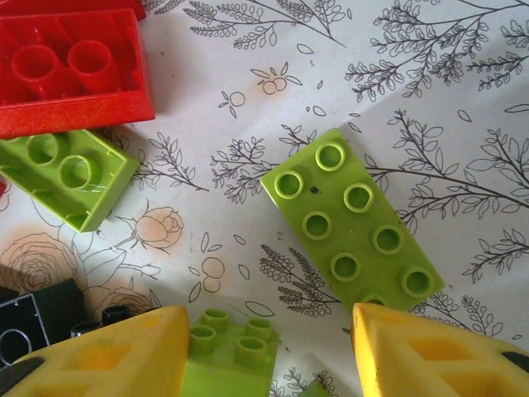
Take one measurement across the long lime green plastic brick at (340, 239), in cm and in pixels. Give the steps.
Real size ≈ 3.0 cm
Edge pixels: (313, 259), (390, 205)
Size in the image = √((390 - 313)² + (259 - 205)²) = 94 px
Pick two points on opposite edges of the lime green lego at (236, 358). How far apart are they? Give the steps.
Real size ≈ 2.5 cm
Edge pixels: (189, 351), (274, 364)
Size in the image = √((274 - 189)² + (364 - 351)²) = 86 px
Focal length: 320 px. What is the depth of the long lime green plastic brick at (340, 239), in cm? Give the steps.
Depth = focal length × real size / size in the image = 320 × 3.0 / 94 = 10.2 cm
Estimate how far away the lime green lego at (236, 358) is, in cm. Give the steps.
Depth = focal length × real size / size in the image = 320 × 2.5 / 86 = 9.3 cm
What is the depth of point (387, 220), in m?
0.105
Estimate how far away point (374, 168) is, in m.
0.115
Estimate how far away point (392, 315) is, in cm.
8.1
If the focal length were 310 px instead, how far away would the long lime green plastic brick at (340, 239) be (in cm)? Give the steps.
Depth = focal length × real size / size in the image = 310 × 3.0 / 94 = 9.9 cm
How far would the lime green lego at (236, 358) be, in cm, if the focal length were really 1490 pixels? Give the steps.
Depth = focal length × real size / size in the image = 1490 × 2.5 / 86 = 43.3 cm
